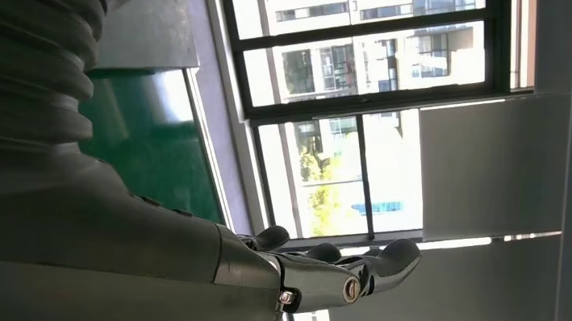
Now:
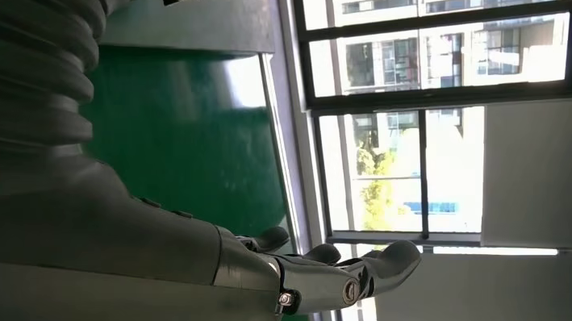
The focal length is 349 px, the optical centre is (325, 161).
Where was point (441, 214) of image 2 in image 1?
[388, 213]
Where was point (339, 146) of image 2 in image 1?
[281, 154]
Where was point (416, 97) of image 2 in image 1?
[354, 102]
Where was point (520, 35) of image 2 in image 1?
[448, 39]
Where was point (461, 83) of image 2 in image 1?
[397, 86]
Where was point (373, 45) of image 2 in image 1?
[311, 52]
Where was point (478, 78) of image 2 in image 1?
[412, 81]
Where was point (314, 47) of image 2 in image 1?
[249, 57]
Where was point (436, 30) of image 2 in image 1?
[369, 37]
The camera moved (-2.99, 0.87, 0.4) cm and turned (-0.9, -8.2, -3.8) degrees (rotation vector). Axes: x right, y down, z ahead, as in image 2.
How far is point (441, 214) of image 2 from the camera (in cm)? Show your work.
Same point in image 1: (388, 213)
Lens distortion: small
Corrected for the turn = (388, 213) rotated by (0.9, 8.2, 3.8) degrees = (437, 215)
Parallax in x = 437 - 441 = -4 px, too small to triangulate
Estimated depth ≈ 143.1 cm
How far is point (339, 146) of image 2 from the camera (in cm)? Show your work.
Same point in image 1: (281, 154)
Lens distortion: small
Corrected for the turn = (281, 154) rotated by (0.9, 8.2, 3.8) degrees = (332, 147)
Parallax in x = 332 - 339 = -7 px, too small to triangulate
Estimated depth ≈ 148.0 cm
